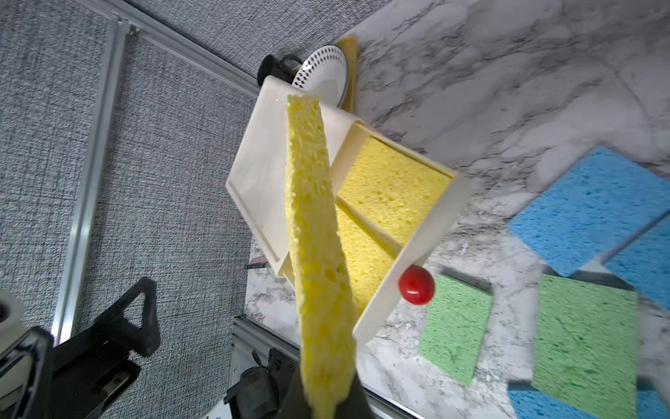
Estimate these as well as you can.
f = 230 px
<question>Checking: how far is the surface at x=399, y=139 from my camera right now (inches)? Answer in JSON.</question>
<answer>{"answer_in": 17.3}</answer>
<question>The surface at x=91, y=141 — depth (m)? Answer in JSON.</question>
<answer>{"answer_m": 0.523}</answer>
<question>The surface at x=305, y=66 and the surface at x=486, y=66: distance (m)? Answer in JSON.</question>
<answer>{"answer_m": 0.406}</answer>
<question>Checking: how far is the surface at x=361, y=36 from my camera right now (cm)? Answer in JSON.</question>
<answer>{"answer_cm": 54.6}</answer>
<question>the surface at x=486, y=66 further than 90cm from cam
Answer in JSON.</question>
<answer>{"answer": false}</answer>
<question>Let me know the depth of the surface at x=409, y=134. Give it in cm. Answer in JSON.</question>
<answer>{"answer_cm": 42.6}</answer>
